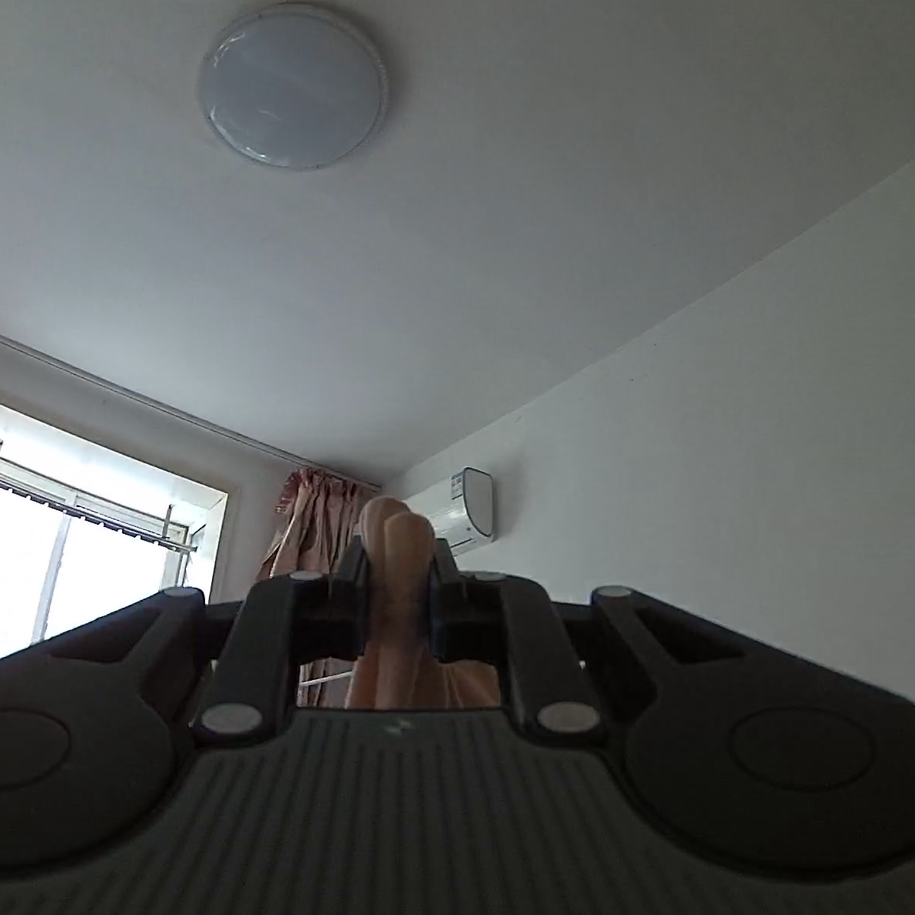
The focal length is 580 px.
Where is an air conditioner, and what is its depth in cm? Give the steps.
Pixel: (459, 507)
Edges: (443, 480), (480, 545)
Span in the image = sqrt((480 - 443)**2 + (545 - 480)**2) = 75 px
Physical span ~ 29.9 cm
Distance = focal length * physical span / span in the image = 580 * 29.9 / 75 = 231.2 cm
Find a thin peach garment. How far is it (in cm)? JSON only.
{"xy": [399, 649], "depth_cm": 11.0}
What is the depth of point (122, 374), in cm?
238.0
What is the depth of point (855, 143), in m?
1.143
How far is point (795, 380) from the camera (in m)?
1.378
